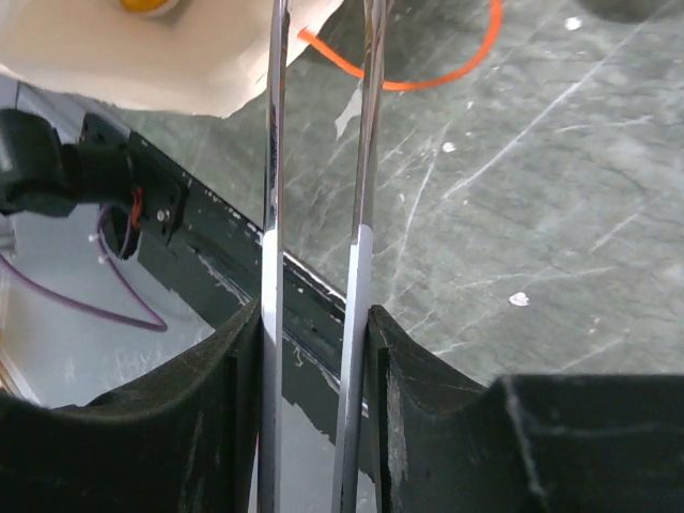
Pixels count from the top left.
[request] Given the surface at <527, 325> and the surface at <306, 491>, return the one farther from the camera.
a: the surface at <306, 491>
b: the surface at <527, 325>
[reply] a
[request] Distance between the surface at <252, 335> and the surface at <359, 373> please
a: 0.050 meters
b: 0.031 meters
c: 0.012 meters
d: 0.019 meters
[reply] b
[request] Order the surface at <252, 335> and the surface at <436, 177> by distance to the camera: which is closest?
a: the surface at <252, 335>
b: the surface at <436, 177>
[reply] a
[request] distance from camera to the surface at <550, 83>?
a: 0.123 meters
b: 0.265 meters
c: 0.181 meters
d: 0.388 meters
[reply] b
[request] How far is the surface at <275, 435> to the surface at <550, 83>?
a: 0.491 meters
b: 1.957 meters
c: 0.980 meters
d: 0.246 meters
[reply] d
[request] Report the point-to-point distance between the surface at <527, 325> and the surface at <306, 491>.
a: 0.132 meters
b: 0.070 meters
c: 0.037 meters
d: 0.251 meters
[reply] d
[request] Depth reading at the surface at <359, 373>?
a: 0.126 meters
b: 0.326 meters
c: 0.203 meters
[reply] a
